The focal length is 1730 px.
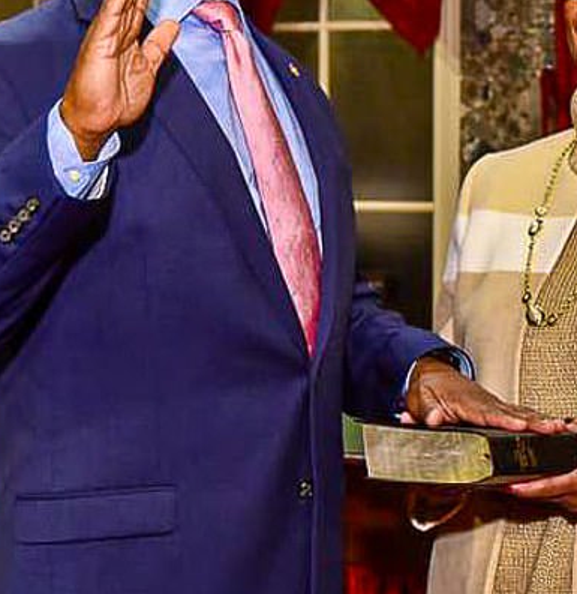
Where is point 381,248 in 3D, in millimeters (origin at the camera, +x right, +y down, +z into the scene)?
(343, -180, 6398)

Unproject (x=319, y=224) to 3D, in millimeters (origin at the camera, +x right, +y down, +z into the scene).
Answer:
(39, -90, 2135)

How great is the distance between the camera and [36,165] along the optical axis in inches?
68.1

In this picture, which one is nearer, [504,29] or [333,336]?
[333,336]

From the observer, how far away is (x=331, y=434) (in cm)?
212

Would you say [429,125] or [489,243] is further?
[429,125]

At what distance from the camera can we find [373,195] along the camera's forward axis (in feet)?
20.9

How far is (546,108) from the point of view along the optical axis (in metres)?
5.75

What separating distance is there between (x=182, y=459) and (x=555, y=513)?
0.63 metres

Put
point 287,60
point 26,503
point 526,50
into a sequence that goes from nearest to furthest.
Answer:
point 26,503
point 287,60
point 526,50

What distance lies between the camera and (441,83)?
19.9 ft

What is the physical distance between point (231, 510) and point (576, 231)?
735 millimetres

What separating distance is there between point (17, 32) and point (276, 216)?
371mm

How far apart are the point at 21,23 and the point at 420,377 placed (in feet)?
2.23

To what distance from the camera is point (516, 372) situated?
2390 mm

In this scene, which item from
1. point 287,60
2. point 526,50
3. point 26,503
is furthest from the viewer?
point 526,50

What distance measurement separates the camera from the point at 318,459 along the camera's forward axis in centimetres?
207

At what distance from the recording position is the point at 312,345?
207 centimetres

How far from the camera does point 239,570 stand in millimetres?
1982

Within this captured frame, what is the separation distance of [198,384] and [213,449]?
0.08 metres

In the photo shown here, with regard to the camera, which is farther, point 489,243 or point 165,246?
point 489,243

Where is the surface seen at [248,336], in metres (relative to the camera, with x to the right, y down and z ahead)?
(-0.05, 0.04, 1.97)

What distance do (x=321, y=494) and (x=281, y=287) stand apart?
27 centimetres
